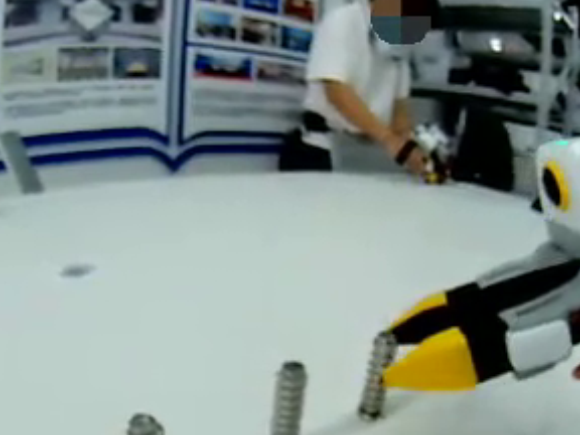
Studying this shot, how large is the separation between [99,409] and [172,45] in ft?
7.375

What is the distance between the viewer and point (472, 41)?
3424 millimetres

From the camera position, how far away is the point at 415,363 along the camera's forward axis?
0.663 ft

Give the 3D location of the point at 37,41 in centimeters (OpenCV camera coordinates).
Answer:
(-117.1, -91.3, 168.3)

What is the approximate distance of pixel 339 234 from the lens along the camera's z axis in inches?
26.37

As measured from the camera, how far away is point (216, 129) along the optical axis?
96.07 inches

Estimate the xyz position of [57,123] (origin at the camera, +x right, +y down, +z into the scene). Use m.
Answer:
(-1.123, -0.509, 1.862)

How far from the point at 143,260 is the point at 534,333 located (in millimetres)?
431

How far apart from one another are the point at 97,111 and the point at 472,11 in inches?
86.84

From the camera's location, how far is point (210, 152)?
245.4 centimetres

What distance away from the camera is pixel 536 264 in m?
0.226

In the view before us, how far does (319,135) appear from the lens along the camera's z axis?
1.618 meters

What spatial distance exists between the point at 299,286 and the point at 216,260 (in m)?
0.115

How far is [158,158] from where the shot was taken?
225.9cm

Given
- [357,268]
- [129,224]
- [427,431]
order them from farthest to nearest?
[129,224] → [357,268] → [427,431]

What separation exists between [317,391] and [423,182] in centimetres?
136.6

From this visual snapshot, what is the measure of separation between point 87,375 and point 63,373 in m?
0.019

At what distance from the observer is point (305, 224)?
721 mm

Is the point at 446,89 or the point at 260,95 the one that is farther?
the point at 260,95

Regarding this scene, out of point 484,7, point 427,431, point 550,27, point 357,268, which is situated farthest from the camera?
point 484,7

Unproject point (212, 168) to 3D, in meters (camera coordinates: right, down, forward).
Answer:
(-0.449, -0.297, 2.484)

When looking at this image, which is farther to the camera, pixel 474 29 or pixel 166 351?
pixel 474 29

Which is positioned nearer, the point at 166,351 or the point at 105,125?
the point at 166,351
